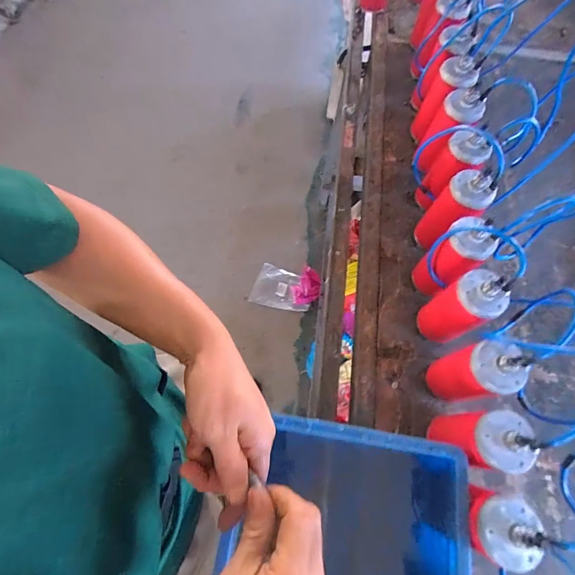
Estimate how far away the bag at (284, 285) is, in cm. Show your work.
Endpoints: (253, 285), (320, 293)
Physical size ≈ 29.4 cm
Apparent size = √((320 - 253)² + (293 - 285)²) = 67 px
Focal length ≈ 350 px
Distance from the camera = focal length × physical size / apparent size = 350 × 29.4 / 67 = 153.6 cm
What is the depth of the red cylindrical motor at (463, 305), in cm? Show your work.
Endpoints: (416, 327), (506, 283)
Physical size ≈ 16.9 cm
Apparent size = √((506 - 416)² + (327 - 283)²) = 100 px
Distance from the camera = focal length × physical size / apparent size = 350 × 16.9 / 100 = 59.1 cm
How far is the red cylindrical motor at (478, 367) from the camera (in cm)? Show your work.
Endpoints: (425, 376), (531, 365)
Physical size ≈ 16.7 cm
Apparent size = √((531 - 425)² + (376 - 365)²) = 107 px
Distance from the camera = focal length × physical size / apparent size = 350 × 16.7 / 107 = 54.6 cm
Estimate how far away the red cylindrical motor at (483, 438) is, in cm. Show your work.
Endpoints: (429, 424), (539, 451)
Physical size ≈ 16.3 cm
Apparent size = √((539 - 429)² + (451 - 424)²) = 113 px
Distance from the camera = focal length × physical size / apparent size = 350 × 16.3 / 113 = 50.5 cm
